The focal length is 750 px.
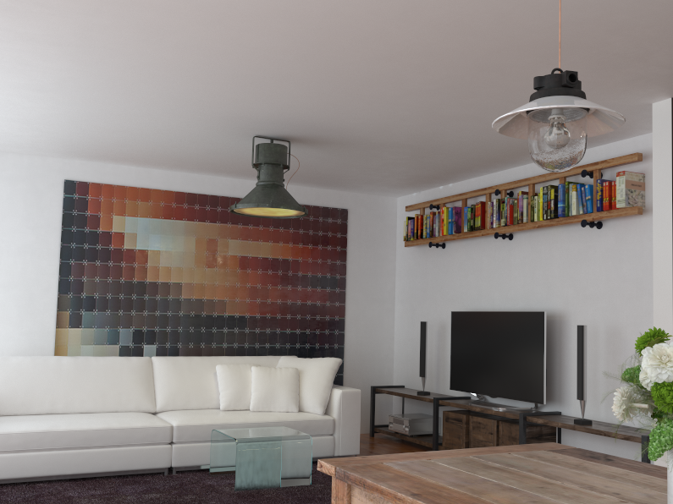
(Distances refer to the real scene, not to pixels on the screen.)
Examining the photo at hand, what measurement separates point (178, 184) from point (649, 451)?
5947mm

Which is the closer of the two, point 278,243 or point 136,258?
point 136,258

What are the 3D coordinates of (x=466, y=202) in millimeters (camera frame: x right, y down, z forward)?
(1182, -448, 6774)

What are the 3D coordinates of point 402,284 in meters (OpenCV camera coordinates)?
(0.70, 0.34, 7.91)

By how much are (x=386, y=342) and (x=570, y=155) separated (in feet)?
19.7

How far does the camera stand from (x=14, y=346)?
635 centimetres

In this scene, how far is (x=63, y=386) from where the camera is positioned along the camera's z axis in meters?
5.69

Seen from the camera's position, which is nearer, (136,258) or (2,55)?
(2,55)

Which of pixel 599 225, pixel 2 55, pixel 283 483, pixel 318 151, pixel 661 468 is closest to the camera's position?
pixel 661 468

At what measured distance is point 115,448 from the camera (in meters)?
5.27

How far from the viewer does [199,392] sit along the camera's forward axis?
6112 mm

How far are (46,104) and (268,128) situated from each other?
1461 millimetres

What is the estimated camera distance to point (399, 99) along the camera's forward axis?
14.9 ft

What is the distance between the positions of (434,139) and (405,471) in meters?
3.70

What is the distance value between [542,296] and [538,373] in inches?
25.8

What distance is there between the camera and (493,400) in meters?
6.43

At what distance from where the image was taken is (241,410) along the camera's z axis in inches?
241

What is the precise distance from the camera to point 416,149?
583cm

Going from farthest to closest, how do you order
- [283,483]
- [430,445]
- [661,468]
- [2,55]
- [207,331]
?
[207,331], [430,445], [283,483], [2,55], [661,468]

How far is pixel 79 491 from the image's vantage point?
191 inches

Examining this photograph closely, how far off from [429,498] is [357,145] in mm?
4210

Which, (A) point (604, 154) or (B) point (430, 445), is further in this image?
(B) point (430, 445)

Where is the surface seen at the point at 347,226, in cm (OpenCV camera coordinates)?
(12, -27, 781)
